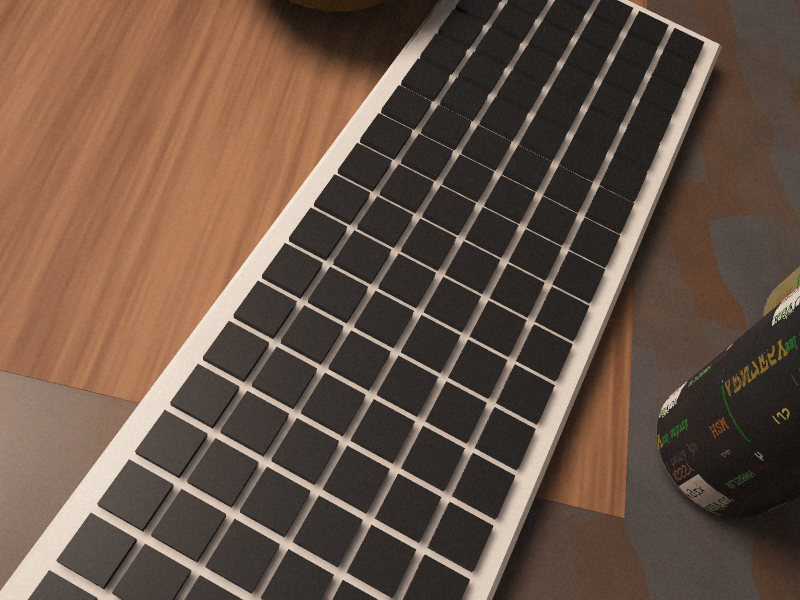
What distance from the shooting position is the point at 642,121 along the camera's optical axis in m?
0.37

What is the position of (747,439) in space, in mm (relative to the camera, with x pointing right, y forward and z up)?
(108, 258, -43)

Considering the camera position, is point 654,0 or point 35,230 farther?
point 654,0

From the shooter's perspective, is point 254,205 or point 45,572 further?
point 254,205

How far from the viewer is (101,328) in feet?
0.97

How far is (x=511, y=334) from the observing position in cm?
30.3

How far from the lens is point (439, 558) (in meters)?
0.26

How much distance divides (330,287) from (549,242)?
9.0cm

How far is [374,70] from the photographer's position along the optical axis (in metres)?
0.38

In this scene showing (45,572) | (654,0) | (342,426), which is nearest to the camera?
(45,572)

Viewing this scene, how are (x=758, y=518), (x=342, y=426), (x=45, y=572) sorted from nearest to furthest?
1. (x=45, y=572)
2. (x=342, y=426)
3. (x=758, y=518)

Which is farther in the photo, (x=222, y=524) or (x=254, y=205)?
(x=254, y=205)

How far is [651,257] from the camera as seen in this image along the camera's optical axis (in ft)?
1.16

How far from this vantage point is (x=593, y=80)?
375 millimetres

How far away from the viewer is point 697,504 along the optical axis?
29.8cm

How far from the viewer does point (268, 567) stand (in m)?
0.25

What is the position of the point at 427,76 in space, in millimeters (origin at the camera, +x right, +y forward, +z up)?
(12, 358, 97)

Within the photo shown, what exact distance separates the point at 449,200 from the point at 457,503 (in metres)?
0.12

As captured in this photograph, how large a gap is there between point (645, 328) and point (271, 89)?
189 mm

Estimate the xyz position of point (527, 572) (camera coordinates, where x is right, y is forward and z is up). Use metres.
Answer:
(0.043, 0.279, -0.092)

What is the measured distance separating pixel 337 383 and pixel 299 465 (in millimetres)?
31

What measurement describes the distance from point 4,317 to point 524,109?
8.83 inches

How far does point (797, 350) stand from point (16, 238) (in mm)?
266
